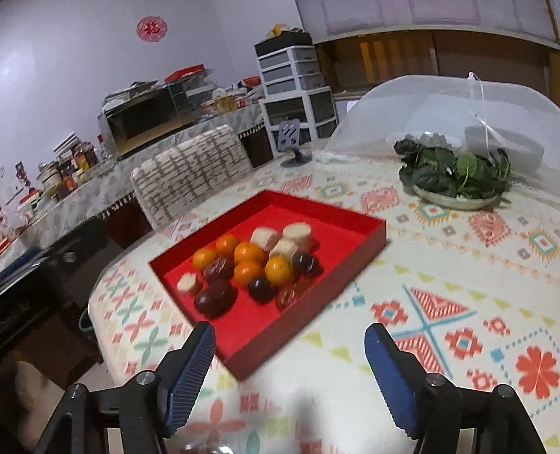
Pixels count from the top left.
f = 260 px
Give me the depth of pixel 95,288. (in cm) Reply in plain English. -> Along the camera's viewing axis, pixel 95,288 is 39.6 centimetres out.
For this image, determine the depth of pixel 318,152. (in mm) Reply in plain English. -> Pixel 318,152 sits 626 millimetres from the camera.
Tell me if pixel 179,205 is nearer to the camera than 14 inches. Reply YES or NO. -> NO.
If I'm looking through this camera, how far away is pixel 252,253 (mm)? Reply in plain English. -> The estimated depth of pixel 252,253 from the camera is 305 millimetres.
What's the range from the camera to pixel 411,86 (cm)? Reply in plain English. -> Looking through the camera, pixel 411,86 is about 49.3 centimetres away.
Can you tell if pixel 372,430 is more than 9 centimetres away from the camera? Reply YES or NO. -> YES.
